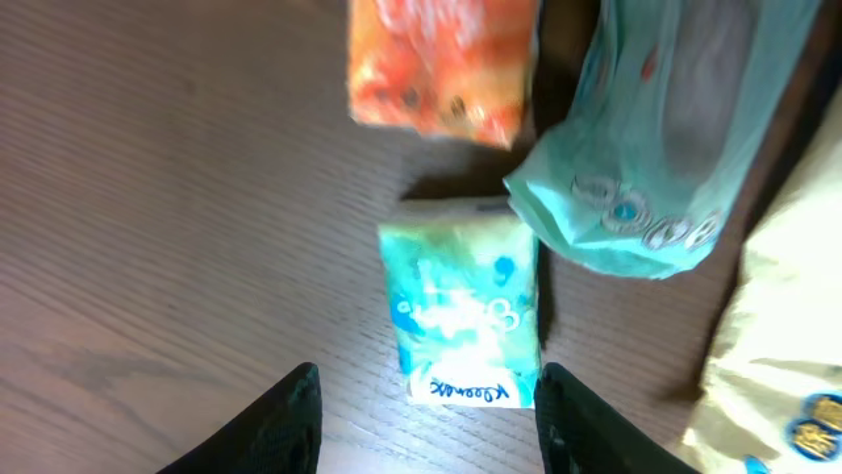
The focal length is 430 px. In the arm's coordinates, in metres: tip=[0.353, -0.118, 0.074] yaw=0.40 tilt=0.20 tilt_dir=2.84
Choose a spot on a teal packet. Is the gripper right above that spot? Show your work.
Teal packet: pixel (457, 242)
Where the gripper would land: (442, 298)
Offset right in the picture ≈ 0.004 m
Offset up in the picture ≈ 0.019 m
Picture right, in the arm's axes = (cos(yaw), sin(yaw)) = (cos(0.40), sin(0.40)) = (0.921, 0.389)
Picture up, in the arm's axes = (-sin(yaw), cos(yaw)) = (-0.389, 0.921)
Move = offset right × picture right + offset up × picture up = 0.004 × (0.921, 0.389) + 0.019 × (-0.389, 0.921) = (-0.004, 0.019) m
New position = tip + move = (0.353, -0.118) + (-0.004, 0.019) = (0.349, -0.099) m
Distance to move = √((-0.004)² + 0.019²) = 0.019 m
Lined up (within 0.02 m)? 0.019 < 0.02, so yes
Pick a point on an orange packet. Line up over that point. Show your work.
Orange packet: pixel (442, 52)
Where the gripper would land: (442, 298)
Offset right in the picture ≈ -0.002 m
Offset up in the picture ≈ 0.072 m
Picture right, in the arm's axes = (cos(yaw), sin(yaw)) = (cos(0.40), sin(0.40)) = (0.921, 0.389)
Picture up, in the arm's axes = (-sin(yaw), cos(yaw)) = (-0.389, 0.921)
Move = offset right × picture right + offset up × picture up = -0.002 × (0.921, 0.389) + 0.072 × (-0.389, 0.921) = (-0.030, 0.066) m
New position = tip + move = (0.353, -0.118) + (-0.030, 0.066) = (0.323, -0.052) m
Distance to move = √((-0.030)² + 0.066²) = 0.072 m
Lined up already (within 0.02 m)? 0.072 ≥ 0.02, so no
